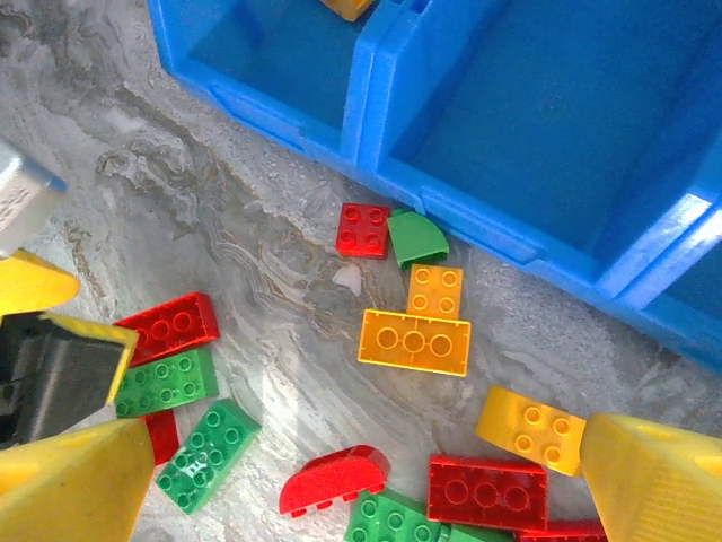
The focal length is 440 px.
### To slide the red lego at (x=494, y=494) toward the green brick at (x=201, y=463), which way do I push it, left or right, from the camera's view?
Left

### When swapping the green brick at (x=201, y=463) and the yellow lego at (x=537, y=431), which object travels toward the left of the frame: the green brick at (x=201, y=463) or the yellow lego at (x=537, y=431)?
The yellow lego

